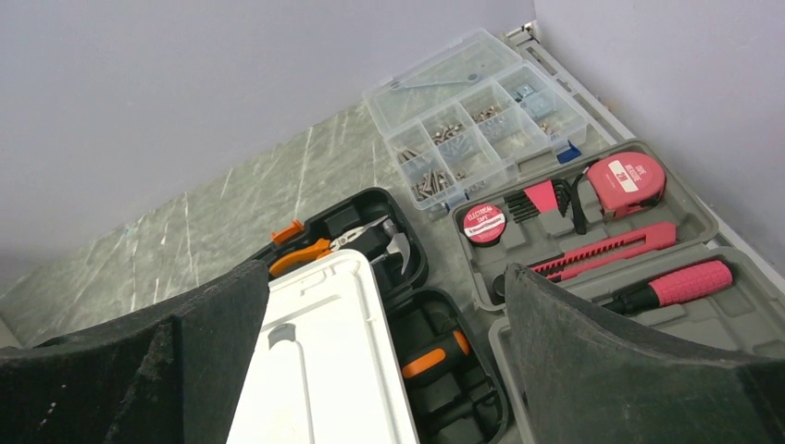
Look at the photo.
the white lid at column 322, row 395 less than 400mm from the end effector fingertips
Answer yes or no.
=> yes
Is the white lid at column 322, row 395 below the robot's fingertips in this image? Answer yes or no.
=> yes
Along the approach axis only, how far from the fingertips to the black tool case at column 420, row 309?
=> about 0.098m
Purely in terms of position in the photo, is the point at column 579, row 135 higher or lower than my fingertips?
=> higher
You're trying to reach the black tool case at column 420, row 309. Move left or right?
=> right
